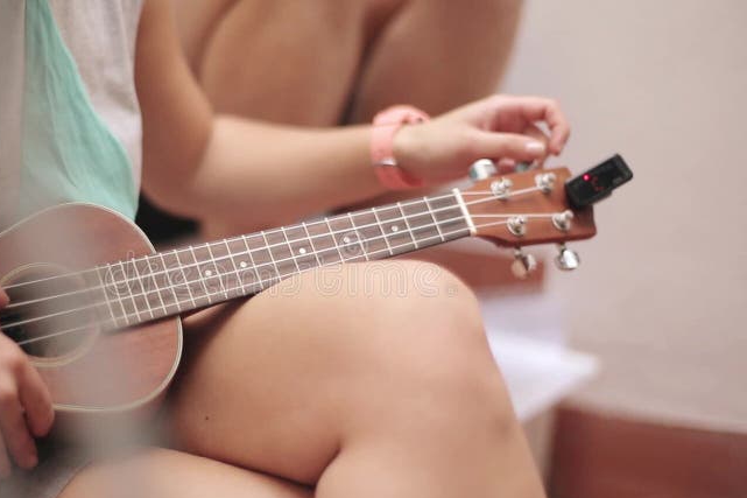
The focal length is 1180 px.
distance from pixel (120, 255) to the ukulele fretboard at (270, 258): 10.4 centimeters.
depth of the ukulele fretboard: 80.4 centimeters.
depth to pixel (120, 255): 77.0 centimeters.
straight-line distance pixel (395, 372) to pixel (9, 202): 26.1 centimeters.
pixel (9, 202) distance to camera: 73.5 centimeters.
